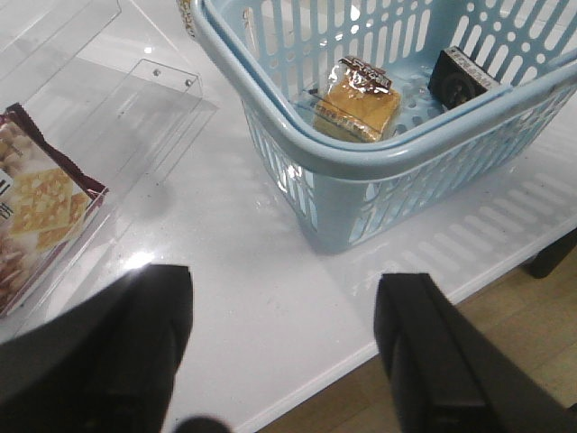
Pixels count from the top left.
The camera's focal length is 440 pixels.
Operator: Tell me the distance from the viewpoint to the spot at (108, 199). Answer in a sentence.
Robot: Looking through the camera, the spot at (108, 199) is about 0.452 m away.
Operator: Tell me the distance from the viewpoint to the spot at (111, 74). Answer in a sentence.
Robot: Looking through the camera, the spot at (111, 74) is about 0.559 m away.
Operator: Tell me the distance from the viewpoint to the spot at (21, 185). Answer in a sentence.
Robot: Looking through the camera, the spot at (21, 185) is about 0.361 m away.
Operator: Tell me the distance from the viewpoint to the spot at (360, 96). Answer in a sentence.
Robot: Looking through the camera, the spot at (360, 96) is about 0.452 m away.
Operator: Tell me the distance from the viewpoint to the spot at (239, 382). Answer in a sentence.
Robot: Looking through the camera, the spot at (239, 382) is about 0.355 m away.
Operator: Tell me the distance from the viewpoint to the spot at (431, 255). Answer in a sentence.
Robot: Looking through the camera, the spot at (431, 255) is about 0.413 m away.
